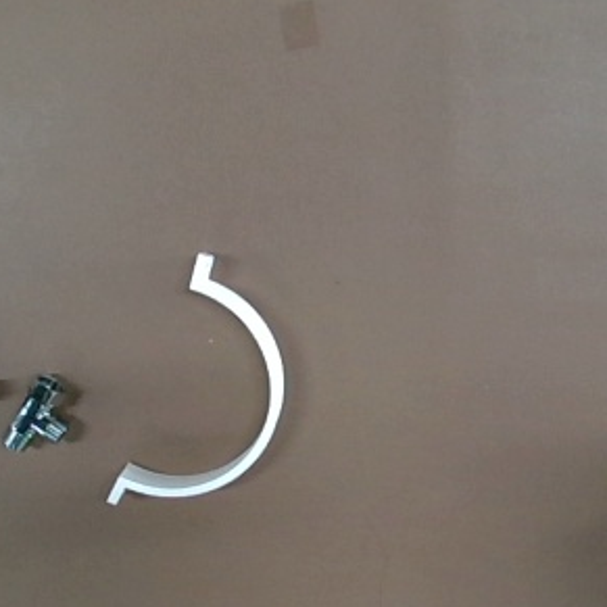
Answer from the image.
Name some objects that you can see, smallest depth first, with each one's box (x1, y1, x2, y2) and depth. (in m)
1. black metal fitting: [4, 373, 69, 453]; 0.582 m
2. white curved plastic part: [108, 252, 286, 505]; 0.589 m

